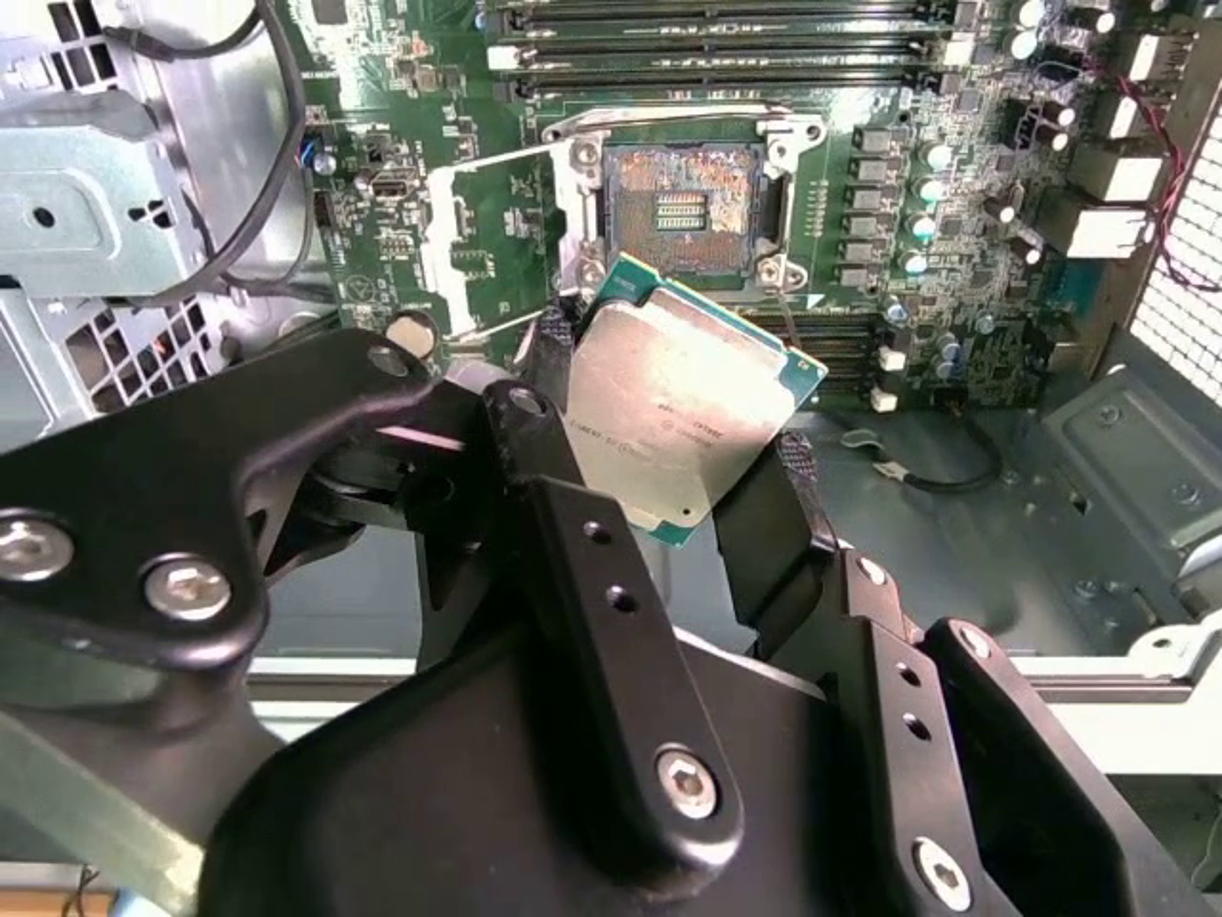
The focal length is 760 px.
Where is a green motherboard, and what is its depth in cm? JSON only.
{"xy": [846, 170], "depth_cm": 28.1}
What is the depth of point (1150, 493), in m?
0.237
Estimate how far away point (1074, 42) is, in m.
0.252
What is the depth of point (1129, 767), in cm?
23.5
